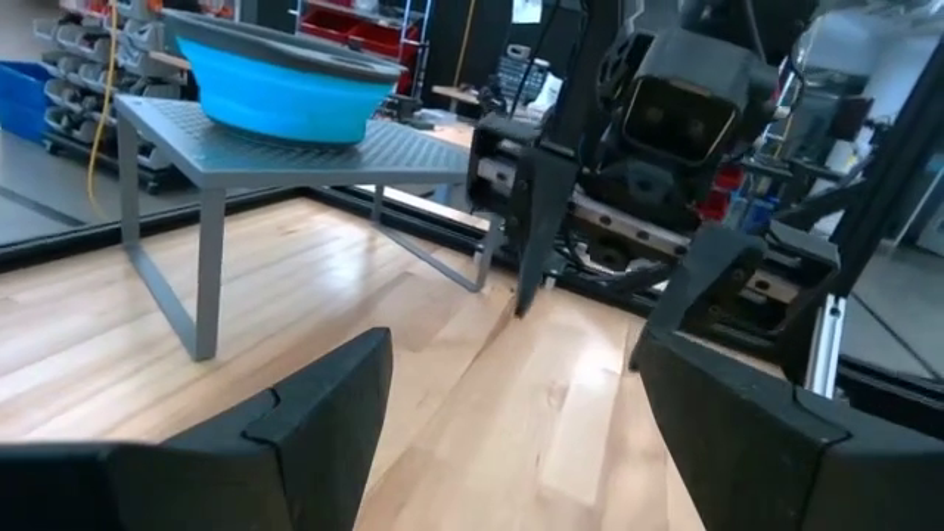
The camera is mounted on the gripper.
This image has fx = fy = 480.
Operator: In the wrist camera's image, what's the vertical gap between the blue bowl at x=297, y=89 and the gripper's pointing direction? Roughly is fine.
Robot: 6 centimeters up
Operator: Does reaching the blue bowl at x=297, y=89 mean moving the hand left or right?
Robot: Left
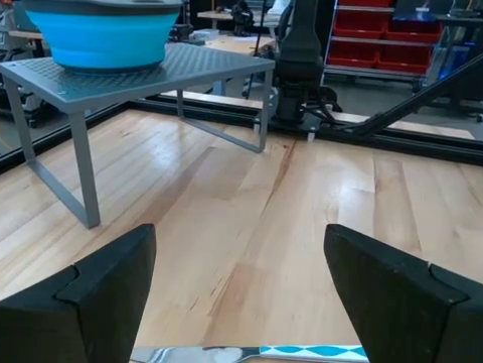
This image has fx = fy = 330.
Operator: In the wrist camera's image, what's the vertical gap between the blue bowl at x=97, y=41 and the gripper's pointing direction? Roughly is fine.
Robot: 8 centimeters up
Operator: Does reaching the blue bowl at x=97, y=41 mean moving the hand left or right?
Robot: Left
